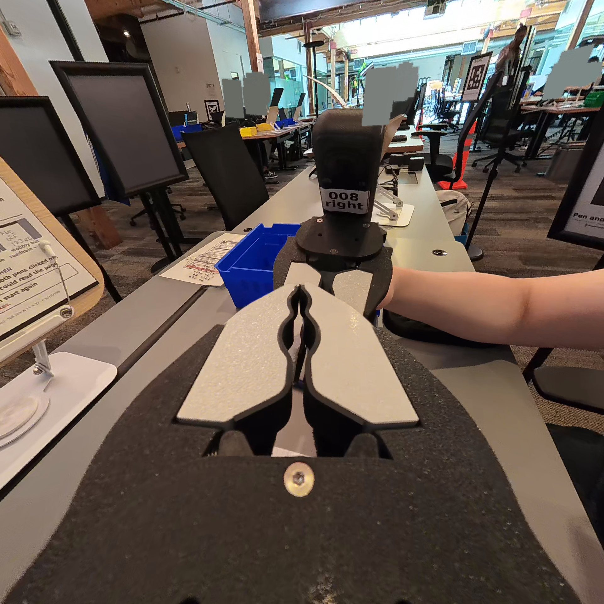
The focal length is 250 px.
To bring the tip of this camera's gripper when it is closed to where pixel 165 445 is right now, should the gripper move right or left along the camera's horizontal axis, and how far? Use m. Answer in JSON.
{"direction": "left", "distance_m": 0.030}

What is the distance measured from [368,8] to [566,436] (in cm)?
752.0

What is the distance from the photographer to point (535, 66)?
4.326 metres

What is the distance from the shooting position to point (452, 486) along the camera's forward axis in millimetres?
52

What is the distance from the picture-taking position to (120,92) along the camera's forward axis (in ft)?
2.309

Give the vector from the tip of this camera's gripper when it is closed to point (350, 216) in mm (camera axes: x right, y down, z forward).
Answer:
(44, -68, 80)

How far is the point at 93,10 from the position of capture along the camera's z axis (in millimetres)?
4730

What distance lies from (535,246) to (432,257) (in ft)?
6.704

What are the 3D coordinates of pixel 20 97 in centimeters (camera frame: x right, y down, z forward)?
(-77.8, -56.4, 70.0)

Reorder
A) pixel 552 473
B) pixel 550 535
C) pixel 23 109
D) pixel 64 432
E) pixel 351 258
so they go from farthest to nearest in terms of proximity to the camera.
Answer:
1. pixel 23 109
2. pixel 64 432
3. pixel 552 473
4. pixel 550 535
5. pixel 351 258

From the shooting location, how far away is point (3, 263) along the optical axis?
283 mm

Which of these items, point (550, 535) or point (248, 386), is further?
point (550, 535)

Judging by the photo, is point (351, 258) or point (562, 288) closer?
point (351, 258)

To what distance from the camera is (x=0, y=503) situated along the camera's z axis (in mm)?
275

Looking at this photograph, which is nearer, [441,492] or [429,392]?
[441,492]

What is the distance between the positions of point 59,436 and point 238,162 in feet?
4.362

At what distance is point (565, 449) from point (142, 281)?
2437 millimetres

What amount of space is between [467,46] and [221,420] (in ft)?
25.321

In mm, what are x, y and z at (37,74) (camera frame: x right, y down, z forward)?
(-3500, -3017, 3359)

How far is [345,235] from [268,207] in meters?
1.007

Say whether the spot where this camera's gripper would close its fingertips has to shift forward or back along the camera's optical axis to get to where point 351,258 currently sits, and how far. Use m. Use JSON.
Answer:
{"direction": "forward", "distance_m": 0.050}

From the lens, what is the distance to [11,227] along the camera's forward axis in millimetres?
292

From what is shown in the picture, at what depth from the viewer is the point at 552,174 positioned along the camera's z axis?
3.158 meters

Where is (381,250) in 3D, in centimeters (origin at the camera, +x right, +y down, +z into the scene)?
(6.3, -4.1, 20.1)

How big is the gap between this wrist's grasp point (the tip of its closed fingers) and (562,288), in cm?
36.2

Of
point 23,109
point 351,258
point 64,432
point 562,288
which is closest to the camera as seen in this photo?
point 351,258

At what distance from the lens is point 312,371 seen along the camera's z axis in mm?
77
